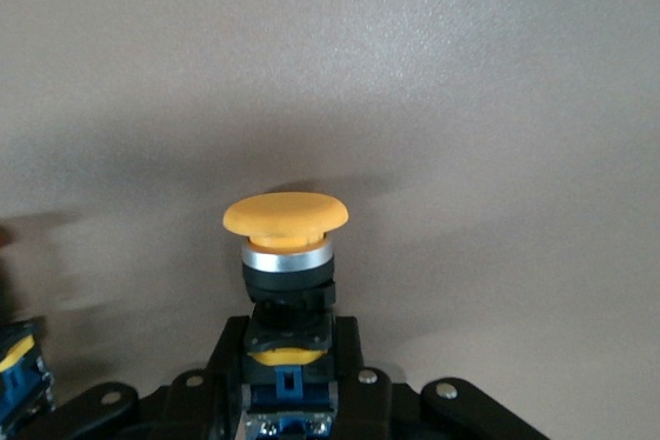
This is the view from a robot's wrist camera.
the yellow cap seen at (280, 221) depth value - 5 inches
